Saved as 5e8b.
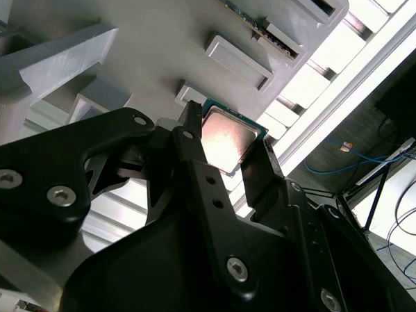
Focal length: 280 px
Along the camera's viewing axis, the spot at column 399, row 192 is 121.1 centimetres out.
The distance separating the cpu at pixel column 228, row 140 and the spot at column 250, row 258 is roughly 9.2 centimetres.
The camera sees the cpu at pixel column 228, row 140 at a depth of 15.4 centimetres.
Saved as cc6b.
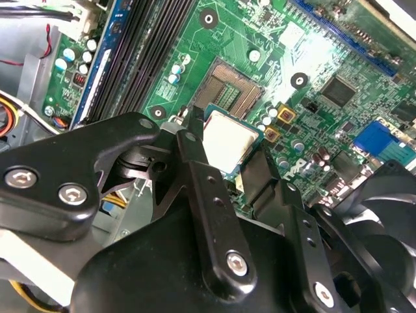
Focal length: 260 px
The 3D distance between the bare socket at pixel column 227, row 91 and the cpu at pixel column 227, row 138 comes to 5.2 centimetres.
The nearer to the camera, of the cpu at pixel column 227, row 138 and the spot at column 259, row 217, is the spot at column 259, row 217.
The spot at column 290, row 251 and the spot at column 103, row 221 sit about 23.8 centimetres from each other.
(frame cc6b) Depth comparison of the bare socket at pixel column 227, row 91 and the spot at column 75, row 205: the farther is the bare socket at pixel column 227, row 91.
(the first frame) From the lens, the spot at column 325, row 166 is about 133.5 centimetres away.
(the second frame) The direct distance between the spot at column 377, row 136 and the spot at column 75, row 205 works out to 20.0 centimetres.
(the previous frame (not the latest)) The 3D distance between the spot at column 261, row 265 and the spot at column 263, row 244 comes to 0.9 centimetres.
